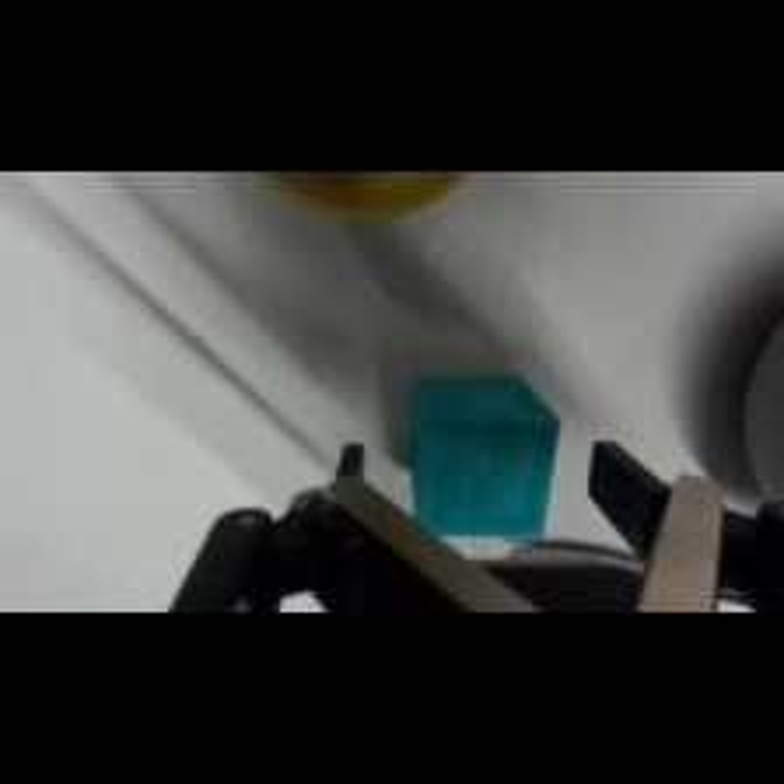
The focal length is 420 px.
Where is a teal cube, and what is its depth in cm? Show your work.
Pixel: (484, 449)
Opposite edges: (414, 458), (554, 458)
Apparent size = 554 - 414 = 140 px
Physical size ~ 5.6 cm
Distance from the camera = focal length * physical size / apparent size = 420 * 5.6 / 140 = 16.8 cm
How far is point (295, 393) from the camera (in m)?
0.212
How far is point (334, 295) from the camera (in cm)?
19.6
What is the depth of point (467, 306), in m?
0.197
